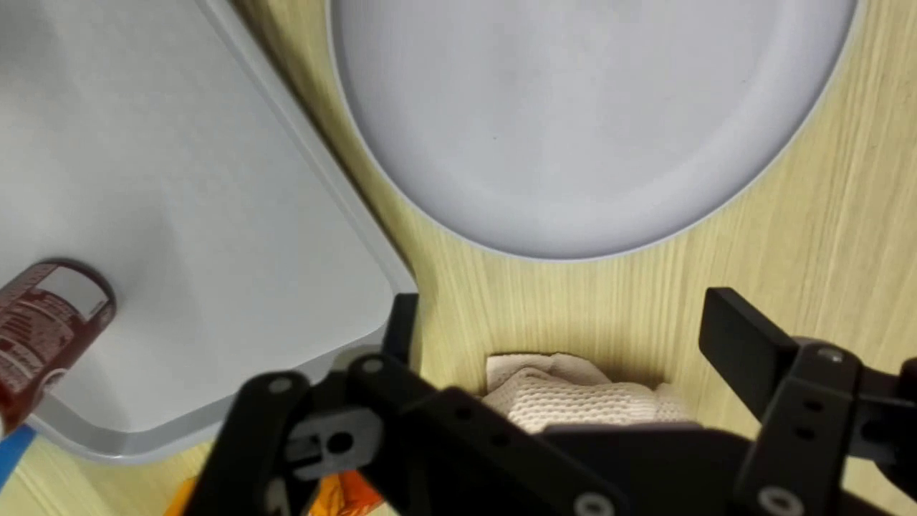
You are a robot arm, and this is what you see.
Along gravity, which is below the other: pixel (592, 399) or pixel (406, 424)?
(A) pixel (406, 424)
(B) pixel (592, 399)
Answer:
B
